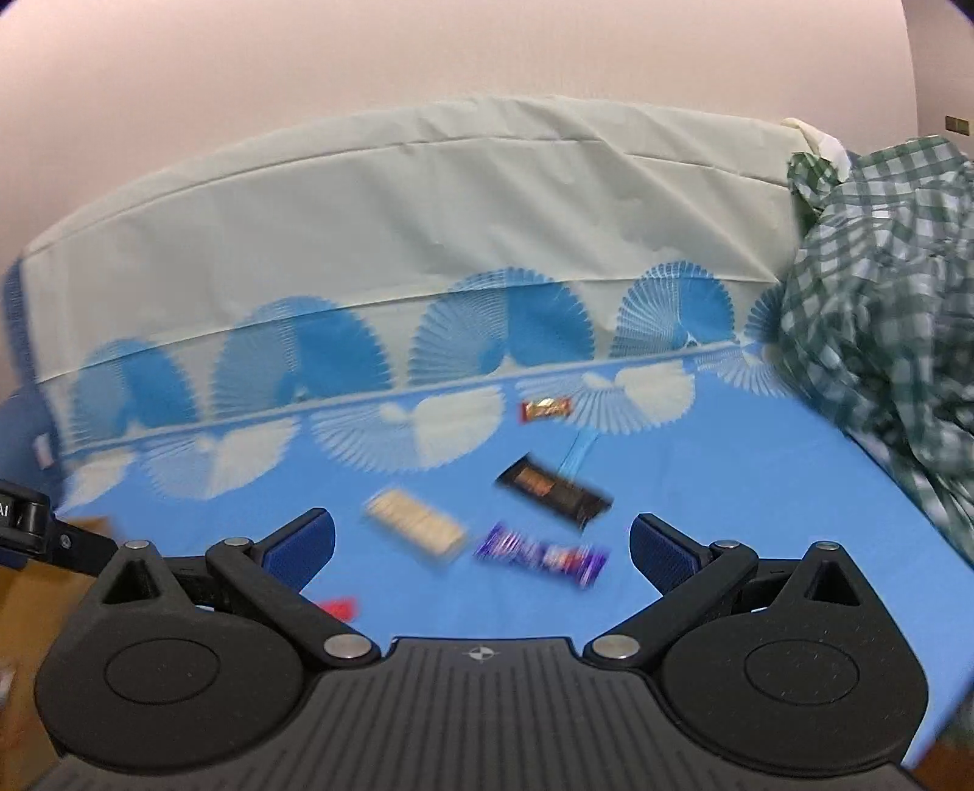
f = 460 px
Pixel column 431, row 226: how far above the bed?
about 23.9cm
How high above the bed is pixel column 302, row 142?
about 38.7cm
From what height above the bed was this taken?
about 34.7cm
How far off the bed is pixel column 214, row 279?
about 23.1cm
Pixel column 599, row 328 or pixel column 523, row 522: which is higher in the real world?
pixel column 599, row 328
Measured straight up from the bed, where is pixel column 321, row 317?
about 14.5cm
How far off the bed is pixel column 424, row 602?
about 0.0cm
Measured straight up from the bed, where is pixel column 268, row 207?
about 30.8cm
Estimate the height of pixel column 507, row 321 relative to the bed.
about 9.7cm
